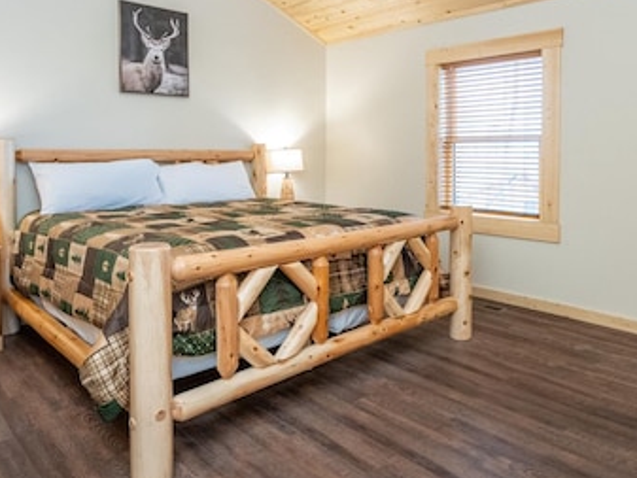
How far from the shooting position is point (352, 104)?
4.91 metres

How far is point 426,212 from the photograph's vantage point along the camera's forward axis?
4410mm

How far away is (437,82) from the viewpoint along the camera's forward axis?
4191mm

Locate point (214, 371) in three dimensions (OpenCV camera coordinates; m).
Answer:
(-0.49, 0.62, 2.70)

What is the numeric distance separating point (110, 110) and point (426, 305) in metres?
2.50

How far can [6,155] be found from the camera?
3.22 m

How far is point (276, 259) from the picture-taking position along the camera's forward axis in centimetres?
214

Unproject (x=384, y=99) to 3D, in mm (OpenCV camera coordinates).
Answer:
(574, -1209, 4628)

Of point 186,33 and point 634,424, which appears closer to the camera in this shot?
point 634,424

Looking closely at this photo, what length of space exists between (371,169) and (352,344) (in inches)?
101

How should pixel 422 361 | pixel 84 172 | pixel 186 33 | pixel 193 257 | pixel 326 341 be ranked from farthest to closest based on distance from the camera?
pixel 186 33
pixel 84 172
pixel 422 361
pixel 326 341
pixel 193 257

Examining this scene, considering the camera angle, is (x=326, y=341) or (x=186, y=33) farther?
(x=186, y=33)

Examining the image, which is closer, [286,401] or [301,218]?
[286,401]

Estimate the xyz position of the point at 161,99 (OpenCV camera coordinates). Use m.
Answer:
(-1.15, -1.04, 4.04)

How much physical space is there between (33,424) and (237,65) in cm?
308

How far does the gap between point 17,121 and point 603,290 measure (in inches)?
149

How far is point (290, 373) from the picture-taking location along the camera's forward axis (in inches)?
89.1

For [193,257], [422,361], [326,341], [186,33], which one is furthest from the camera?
[186,33]

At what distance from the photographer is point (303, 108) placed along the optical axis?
4943 millimetres

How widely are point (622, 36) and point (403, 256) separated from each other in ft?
6.25

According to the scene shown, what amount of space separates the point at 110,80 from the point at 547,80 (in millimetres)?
2947

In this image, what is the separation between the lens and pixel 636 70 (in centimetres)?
311

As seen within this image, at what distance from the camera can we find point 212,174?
398 centimetres
